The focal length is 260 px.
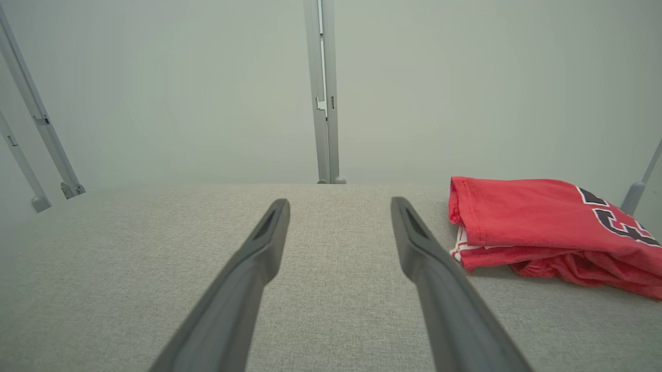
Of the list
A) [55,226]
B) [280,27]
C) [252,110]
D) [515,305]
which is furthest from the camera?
[252,110]

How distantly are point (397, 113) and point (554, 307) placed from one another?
2.017ft

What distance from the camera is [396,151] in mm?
800

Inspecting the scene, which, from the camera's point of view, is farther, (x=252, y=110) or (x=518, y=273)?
(x=252, y=110)

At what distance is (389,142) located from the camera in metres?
0.792

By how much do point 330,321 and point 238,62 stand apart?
0.752 meters

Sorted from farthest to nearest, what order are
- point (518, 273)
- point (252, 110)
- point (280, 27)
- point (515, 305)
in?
1. point (252, 110)
2. point (280, 27)
3. point (518, 273)
4. point (515, 305)

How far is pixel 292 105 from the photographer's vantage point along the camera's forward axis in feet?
2.549

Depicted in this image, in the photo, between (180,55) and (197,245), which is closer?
(197,245)

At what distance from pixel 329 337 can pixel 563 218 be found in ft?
0.884

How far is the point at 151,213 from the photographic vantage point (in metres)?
0.437

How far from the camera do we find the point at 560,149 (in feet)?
2.383

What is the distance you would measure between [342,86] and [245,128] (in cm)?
33.5

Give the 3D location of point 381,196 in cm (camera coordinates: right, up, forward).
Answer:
(9.4, -2.1, 45.6)

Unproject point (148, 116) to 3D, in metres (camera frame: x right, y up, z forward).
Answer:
(-0.611, 0.230, 0.851)

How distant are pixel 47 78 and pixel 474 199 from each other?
4.399ft

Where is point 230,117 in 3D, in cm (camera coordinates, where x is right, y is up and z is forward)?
(-31.4, 21.6, 81.6)

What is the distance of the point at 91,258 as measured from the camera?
33.7cm

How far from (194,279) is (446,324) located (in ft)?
0.993

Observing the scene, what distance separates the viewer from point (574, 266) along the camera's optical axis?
0.816 ft

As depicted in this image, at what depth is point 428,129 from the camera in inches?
29.90

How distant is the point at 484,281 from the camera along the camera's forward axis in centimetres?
26.7

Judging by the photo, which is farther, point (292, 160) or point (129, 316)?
point (292, 160)
